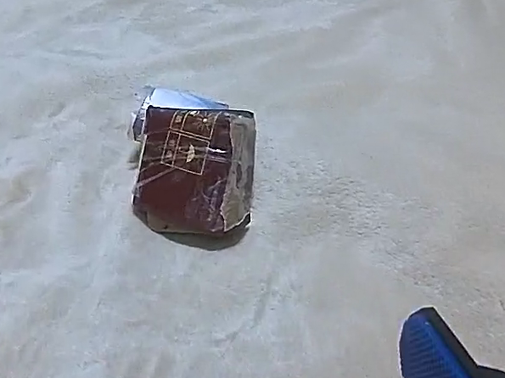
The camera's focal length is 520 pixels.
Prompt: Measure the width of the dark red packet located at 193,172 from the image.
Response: Around 53 millimeters across.

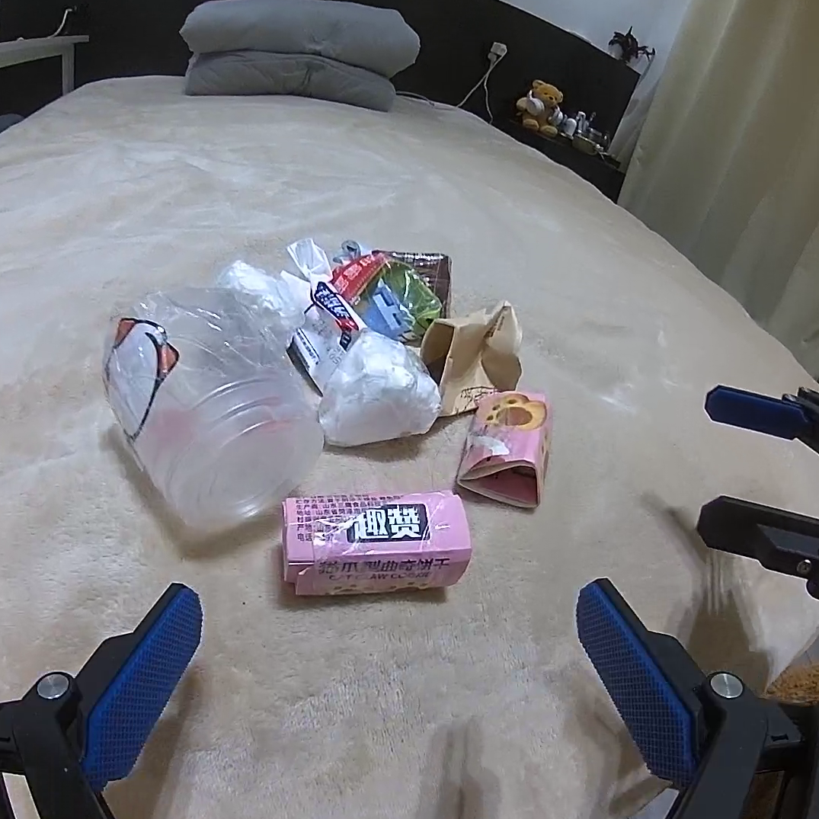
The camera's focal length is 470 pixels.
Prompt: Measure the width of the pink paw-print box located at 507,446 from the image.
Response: Around 39 millimeters across.

